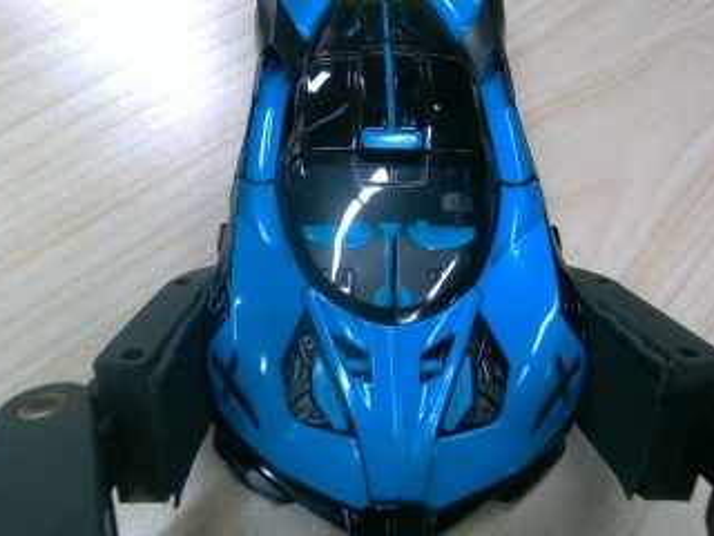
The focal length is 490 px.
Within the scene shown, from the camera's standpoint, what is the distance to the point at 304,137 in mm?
86

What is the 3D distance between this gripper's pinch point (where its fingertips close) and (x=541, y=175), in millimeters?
59

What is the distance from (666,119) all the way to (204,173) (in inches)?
5.34

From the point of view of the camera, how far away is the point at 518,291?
0.258ft

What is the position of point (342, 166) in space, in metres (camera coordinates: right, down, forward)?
(-0.003, -0.017, 0.083)

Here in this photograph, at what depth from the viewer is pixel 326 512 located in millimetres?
70

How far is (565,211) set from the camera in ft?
0.419

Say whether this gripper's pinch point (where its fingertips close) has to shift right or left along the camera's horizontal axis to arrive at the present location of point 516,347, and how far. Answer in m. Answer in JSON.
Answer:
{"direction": "right", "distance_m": 0.019}

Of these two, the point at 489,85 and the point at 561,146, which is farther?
the point at 561,146

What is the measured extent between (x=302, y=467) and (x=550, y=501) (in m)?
0.053

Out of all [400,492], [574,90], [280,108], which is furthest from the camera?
[574,90]

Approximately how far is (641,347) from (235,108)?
122 mm

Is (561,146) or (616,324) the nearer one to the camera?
(616,324)

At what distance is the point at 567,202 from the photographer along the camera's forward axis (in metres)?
0.129

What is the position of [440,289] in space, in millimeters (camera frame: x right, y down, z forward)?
(13, 3, 78)

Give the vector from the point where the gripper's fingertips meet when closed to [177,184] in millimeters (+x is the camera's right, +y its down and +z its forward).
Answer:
(-54, -30, 15)

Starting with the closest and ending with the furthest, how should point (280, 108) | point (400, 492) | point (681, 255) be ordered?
point (400, 492) < point (280, 108) < point (681, 255)

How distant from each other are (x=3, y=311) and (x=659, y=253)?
0.158 metres

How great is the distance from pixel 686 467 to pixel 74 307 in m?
0.120

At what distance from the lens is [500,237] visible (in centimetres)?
8.4

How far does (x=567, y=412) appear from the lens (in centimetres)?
7.4

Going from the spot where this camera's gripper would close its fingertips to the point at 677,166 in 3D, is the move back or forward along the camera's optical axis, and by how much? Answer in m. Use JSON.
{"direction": "forward", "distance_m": 0.023}

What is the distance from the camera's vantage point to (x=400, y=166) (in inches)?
3.23

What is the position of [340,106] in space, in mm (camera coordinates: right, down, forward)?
(-3, -29, 86)

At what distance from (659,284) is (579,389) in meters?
0.058

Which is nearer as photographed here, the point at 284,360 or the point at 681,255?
the point at 284,360

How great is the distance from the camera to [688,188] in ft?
0.436
